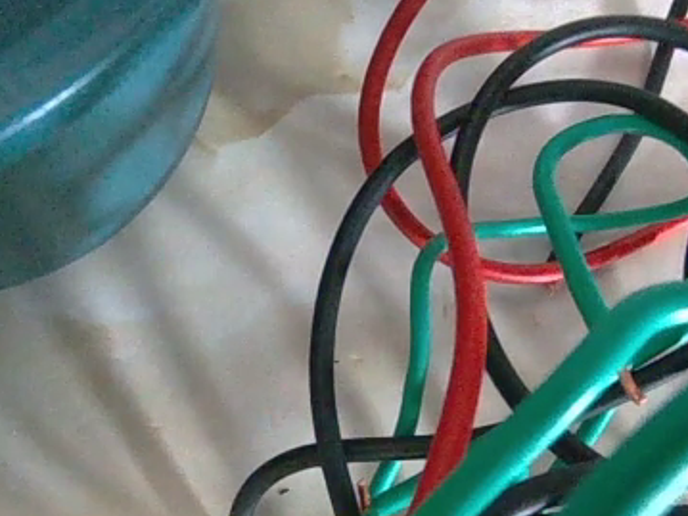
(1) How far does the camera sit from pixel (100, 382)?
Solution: 11.5 centimetres
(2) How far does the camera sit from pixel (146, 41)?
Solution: 6.1 centimetres
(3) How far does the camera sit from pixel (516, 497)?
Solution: 6.5 centimetres
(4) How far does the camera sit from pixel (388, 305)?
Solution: 12.3 centimetres
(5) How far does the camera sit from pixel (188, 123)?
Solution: 11.7 centimetres
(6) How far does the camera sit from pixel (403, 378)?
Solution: 12.0 centimetres
